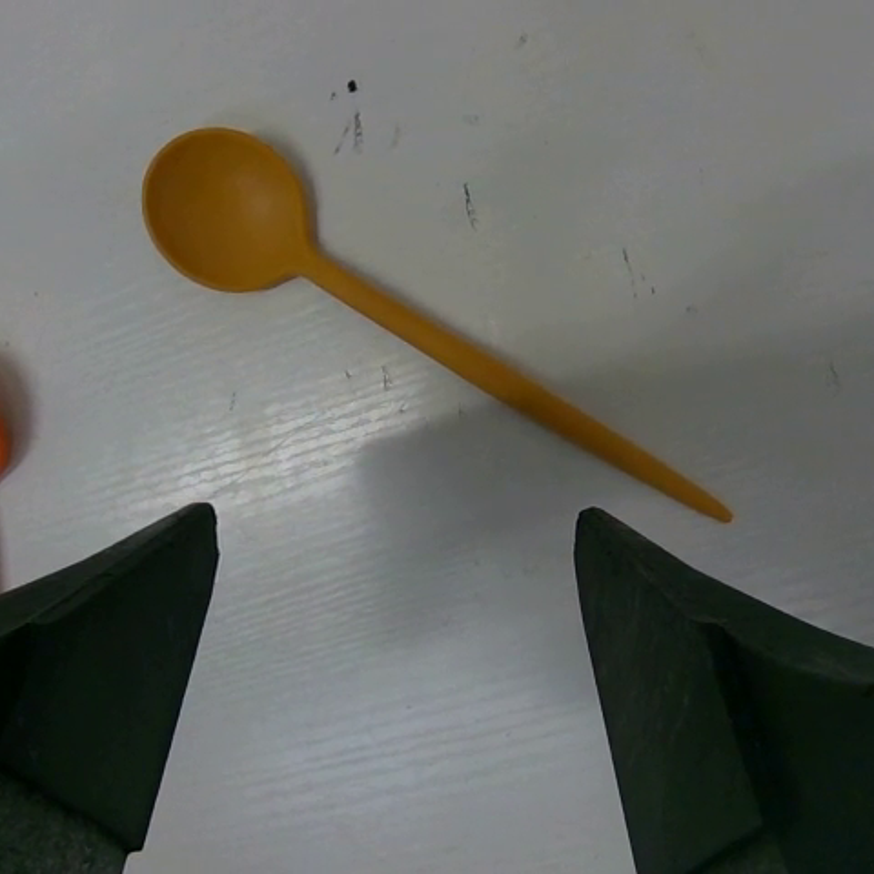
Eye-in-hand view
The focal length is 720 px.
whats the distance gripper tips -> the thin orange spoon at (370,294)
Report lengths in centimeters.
7.1
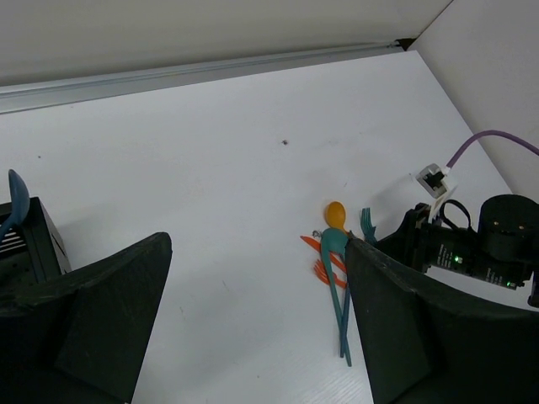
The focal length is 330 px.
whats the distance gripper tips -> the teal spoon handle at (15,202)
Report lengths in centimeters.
21.6
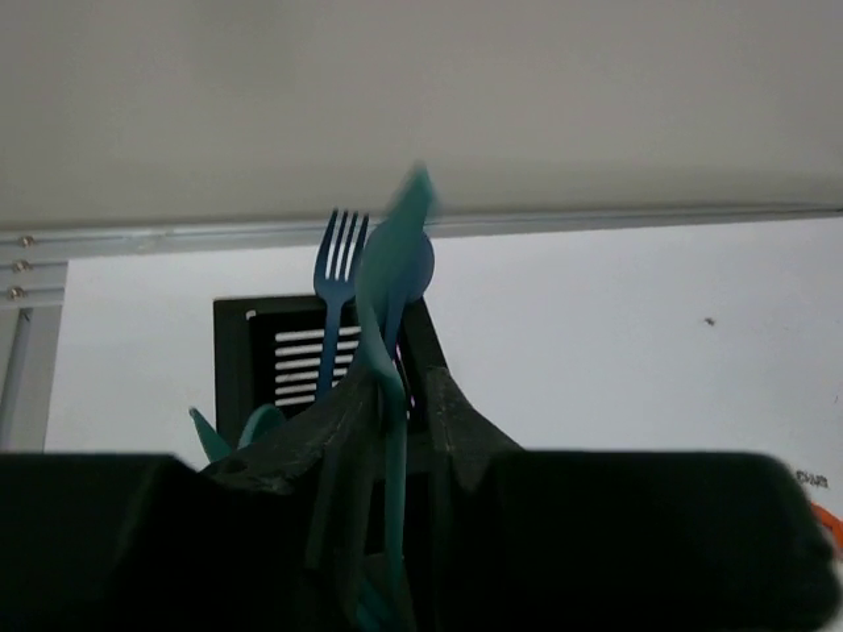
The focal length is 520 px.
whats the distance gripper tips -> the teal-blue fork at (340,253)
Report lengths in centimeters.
11.9
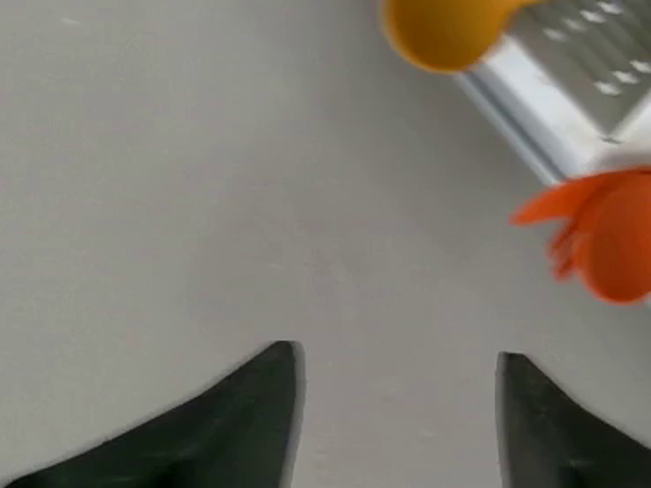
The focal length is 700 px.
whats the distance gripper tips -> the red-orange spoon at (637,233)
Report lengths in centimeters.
11.1
